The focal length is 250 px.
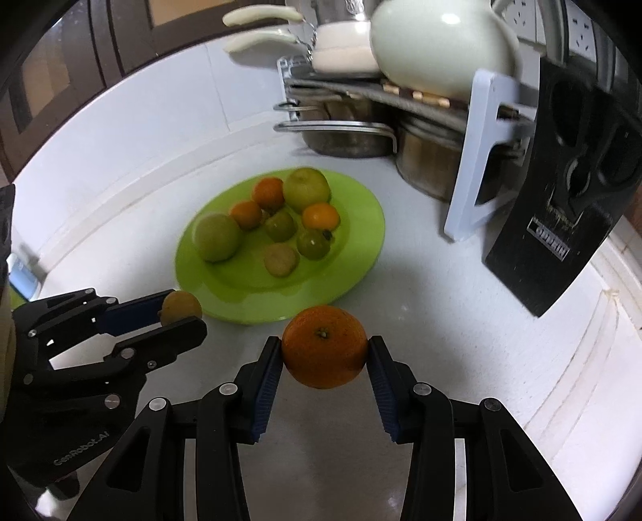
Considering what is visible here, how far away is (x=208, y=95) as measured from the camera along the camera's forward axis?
1.081 feet

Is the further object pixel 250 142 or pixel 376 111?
pixel 250 142

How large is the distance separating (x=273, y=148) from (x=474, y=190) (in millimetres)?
367

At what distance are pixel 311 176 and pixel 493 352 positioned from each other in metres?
0.231

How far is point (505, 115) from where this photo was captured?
0.138 metres

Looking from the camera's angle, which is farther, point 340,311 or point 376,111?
point 376,111

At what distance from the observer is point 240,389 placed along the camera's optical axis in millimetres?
77

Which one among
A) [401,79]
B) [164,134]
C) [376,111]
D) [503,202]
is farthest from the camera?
[164,134]

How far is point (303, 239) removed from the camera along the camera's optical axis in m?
0.211

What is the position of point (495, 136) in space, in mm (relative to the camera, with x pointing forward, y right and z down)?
(132, 129, -104)

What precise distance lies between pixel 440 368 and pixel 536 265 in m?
0.119

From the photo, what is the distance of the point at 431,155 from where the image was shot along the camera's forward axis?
0.234 m

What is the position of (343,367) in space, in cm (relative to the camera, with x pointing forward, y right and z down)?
(10.2, 0.8, 4.0)

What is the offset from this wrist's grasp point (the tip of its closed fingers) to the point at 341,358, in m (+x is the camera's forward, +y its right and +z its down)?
(-0.028, 0.006, -0.001)

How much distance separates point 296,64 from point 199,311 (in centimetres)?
45.1

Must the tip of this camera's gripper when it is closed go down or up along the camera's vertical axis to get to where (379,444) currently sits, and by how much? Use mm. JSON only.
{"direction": "down", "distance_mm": 74}

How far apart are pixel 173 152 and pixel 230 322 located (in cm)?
39.8

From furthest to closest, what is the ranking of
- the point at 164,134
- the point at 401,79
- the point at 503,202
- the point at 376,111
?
the point at 164,134, the point at 376,111, the point at 503,202, the point at 401,79

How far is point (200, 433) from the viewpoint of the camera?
53 mm

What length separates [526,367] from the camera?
0.141 m

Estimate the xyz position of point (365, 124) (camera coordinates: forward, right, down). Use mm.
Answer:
(281, 54, -200)

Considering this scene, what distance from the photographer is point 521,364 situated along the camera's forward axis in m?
0.144

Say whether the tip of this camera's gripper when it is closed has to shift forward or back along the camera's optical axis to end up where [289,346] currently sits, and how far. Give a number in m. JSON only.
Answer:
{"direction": "back", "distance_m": 0.022}

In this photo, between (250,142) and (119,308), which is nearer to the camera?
(119,308)

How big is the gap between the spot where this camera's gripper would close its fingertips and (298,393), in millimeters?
58

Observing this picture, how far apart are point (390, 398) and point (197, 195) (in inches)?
15.19

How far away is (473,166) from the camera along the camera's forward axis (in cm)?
14.6
